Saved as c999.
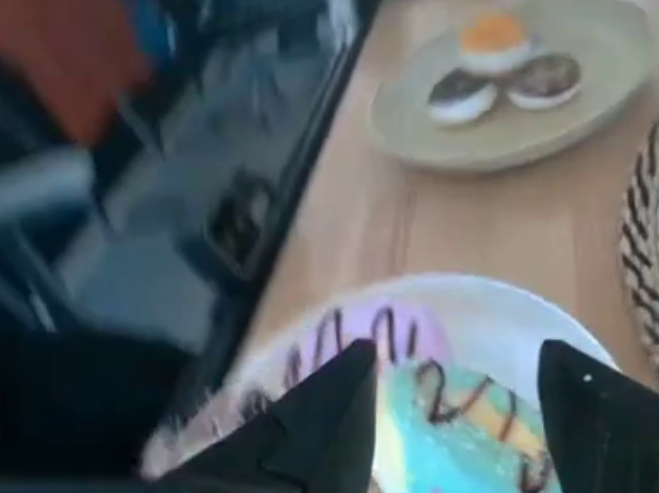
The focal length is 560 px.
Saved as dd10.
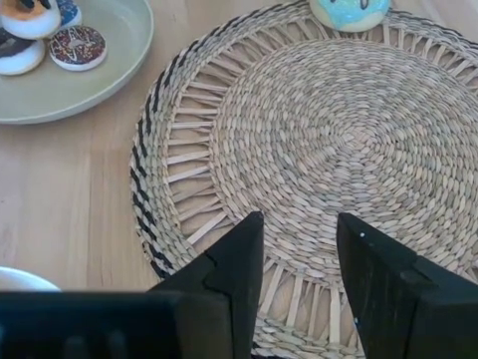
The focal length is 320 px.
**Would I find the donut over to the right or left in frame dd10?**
Left

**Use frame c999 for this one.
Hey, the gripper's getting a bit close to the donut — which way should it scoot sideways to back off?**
Left

